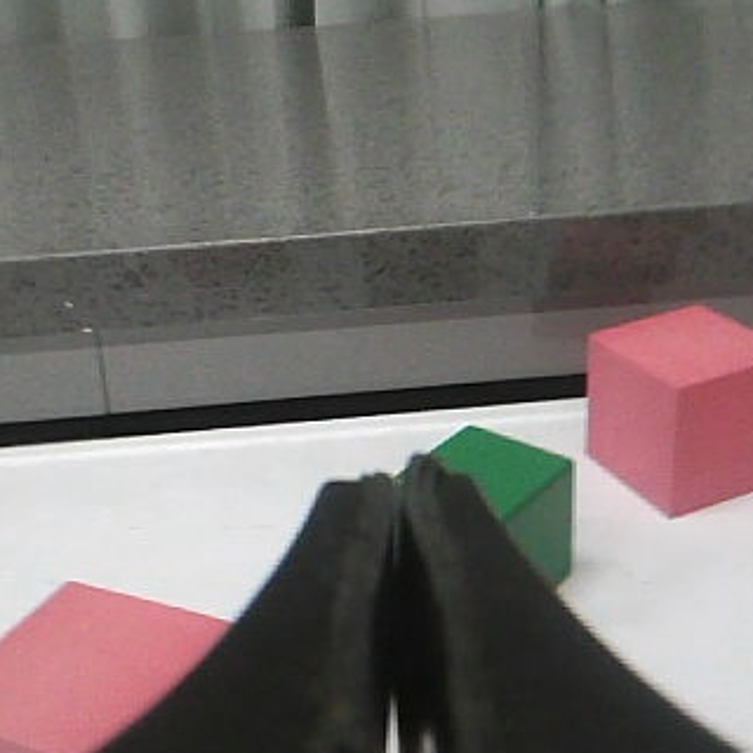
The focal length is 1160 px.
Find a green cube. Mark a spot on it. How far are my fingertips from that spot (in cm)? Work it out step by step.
Where the fingertips would meet: at (390, 618), depth ≈ 11.6 cm
Green cube: at (516, 495), depth ≈ 39.6 cm
Ahead = object depth - fingertip depth = 39.6 - 11.6 = 28.0 cm
Right of the fingertips ≈ 4.2 cm
Down from the fingertips ≈ 3.8 cm
Distance = √(ahead² + right² + down²) = √(28.0² + 4.2² + 3.8²) = 28.6 cm
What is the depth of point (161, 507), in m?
0.484
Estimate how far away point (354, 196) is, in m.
0.556
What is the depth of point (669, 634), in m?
0.397
